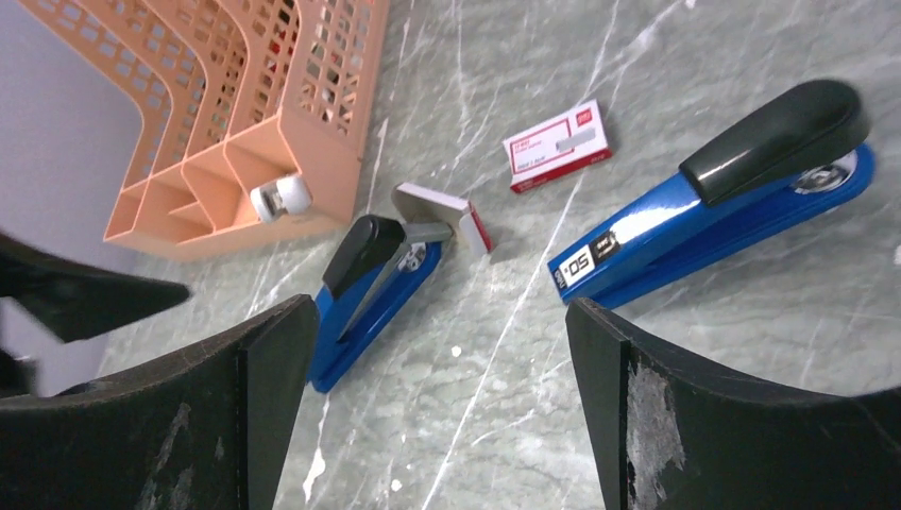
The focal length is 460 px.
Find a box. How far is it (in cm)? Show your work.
Pixel: (561, 146)
Edge pixels: (510, 165), (603, 127)
Apparent size = sqrt((603 - 510)^2 + (165 - 127)^2) = 100 px
Actual size: about 6.4 cm
Depth = focal length * actual size / apparent size = 460 * 6.4 / 100 = 29.4 cm
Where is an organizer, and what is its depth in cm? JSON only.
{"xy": [245, 74], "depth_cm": 43.3}
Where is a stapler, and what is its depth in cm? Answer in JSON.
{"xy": [786, 165], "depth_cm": 18.0}
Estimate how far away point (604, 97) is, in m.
0.300
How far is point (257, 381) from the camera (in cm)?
10.7
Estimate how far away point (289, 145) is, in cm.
36.6
